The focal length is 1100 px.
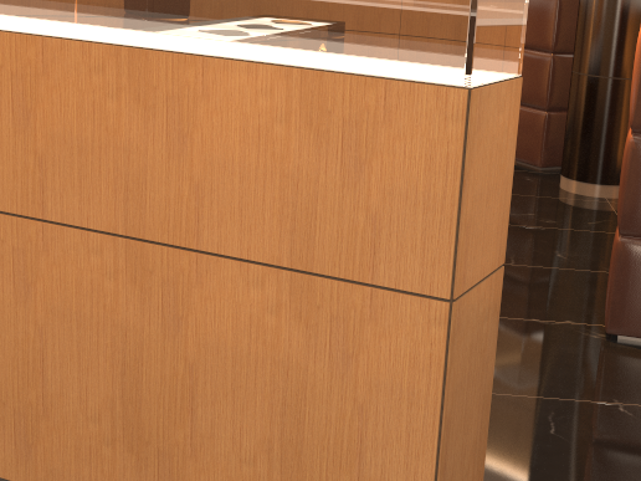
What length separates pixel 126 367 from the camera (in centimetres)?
314

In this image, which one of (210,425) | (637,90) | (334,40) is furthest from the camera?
(637,90)

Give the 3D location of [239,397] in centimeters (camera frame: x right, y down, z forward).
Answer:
(-21, 42, 299)

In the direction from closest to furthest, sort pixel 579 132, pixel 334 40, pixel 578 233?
1. pixel 334 40
2. pixel 578 233
3. pixel 579 132

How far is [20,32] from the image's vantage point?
10.1ft

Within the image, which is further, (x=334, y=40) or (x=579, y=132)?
(x=579, y=132)

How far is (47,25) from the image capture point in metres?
3.03

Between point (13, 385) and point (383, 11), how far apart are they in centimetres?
162

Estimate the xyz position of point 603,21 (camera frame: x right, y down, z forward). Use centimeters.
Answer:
(212, -165, 811)

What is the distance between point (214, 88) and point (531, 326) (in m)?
2.97

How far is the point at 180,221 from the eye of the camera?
2.96 metres

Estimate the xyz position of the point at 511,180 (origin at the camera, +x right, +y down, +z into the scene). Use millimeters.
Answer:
(510, -159, 2912)

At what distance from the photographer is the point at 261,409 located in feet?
9.72

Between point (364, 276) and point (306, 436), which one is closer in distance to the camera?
point (364, 276)

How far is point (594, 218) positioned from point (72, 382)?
5.24m

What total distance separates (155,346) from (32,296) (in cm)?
43

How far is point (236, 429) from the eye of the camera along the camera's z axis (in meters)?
3.01

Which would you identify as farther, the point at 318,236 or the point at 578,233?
the point at 578,233

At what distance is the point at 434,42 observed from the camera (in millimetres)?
2531

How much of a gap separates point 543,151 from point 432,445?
22.4 ft

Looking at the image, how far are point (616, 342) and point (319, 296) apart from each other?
2805 mm

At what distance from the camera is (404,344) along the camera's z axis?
2726mm

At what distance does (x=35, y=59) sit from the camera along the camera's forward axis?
10.1 ft
